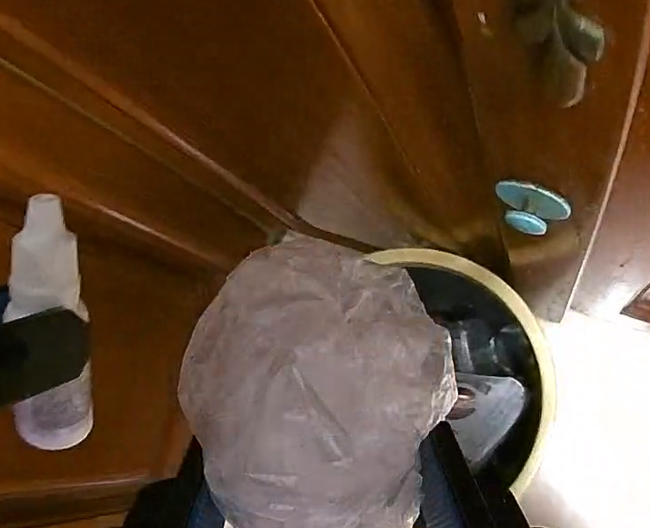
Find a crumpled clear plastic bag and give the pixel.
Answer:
(315, 397)

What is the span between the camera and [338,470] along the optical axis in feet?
0.363

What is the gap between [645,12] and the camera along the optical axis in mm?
124

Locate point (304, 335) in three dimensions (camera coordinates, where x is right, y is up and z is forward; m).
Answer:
(-0.004, -0.015, 0.114)

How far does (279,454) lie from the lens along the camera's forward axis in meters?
0.108

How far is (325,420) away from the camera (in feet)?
0.362

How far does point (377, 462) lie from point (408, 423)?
0.010 meters

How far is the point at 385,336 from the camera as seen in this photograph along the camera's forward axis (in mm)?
118

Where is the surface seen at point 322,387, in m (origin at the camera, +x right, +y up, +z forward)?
(0.000, -0.025, 0.111)

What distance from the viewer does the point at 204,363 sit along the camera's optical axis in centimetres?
11.9

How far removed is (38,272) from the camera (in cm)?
14.9

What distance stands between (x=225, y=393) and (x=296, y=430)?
0.055 ft

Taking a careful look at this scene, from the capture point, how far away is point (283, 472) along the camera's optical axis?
0.107 meters
